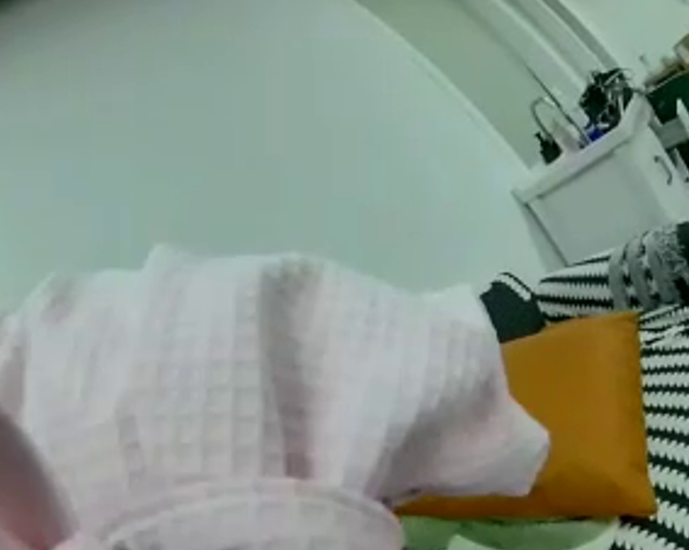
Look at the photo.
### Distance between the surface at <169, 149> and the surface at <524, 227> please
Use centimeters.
130.7 centimetres

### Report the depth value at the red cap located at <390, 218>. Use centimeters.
Not in frame

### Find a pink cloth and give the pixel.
<232, 473>

